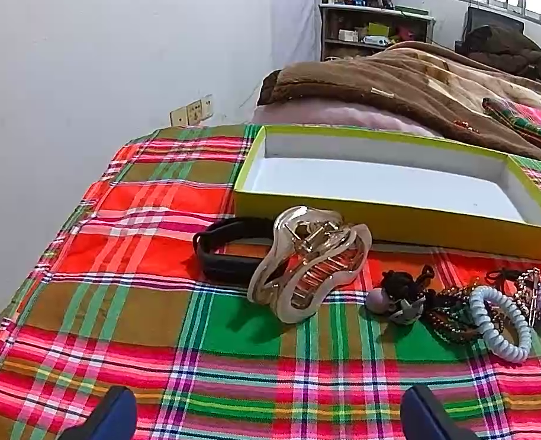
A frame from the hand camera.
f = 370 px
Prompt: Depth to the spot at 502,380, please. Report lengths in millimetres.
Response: 157 mm

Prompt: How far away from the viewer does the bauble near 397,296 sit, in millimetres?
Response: 200 mm

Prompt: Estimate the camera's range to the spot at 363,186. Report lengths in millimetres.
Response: 334 mm

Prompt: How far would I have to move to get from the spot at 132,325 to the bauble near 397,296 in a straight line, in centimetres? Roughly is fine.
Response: 16 cm

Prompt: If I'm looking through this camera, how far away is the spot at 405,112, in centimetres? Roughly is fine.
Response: 57 cm

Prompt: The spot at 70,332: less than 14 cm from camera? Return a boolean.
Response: False

